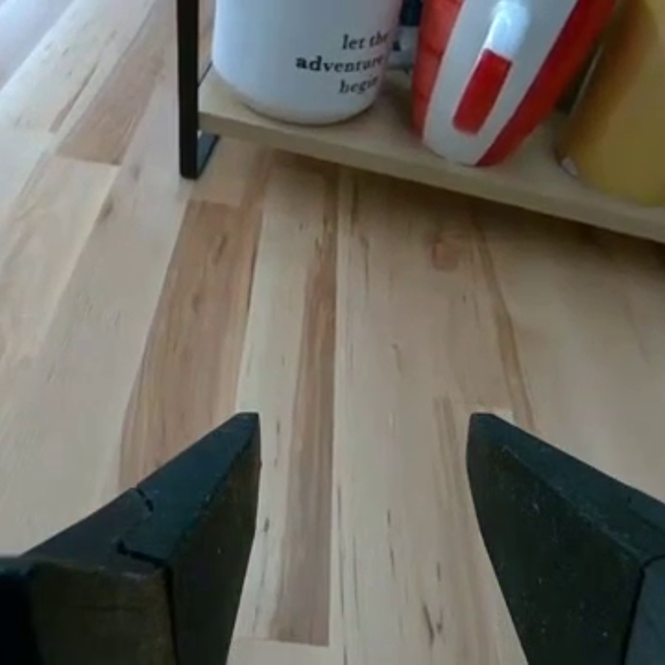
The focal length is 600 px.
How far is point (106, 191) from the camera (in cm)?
33.8
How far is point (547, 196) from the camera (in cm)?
34.5
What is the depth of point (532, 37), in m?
0.271
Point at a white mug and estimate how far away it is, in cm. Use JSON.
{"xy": [300, 48], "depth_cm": 30.1}
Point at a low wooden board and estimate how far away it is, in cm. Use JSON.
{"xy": [374, 145], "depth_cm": 33.9}
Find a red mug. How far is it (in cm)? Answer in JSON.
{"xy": [505, 48], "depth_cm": 25.8}
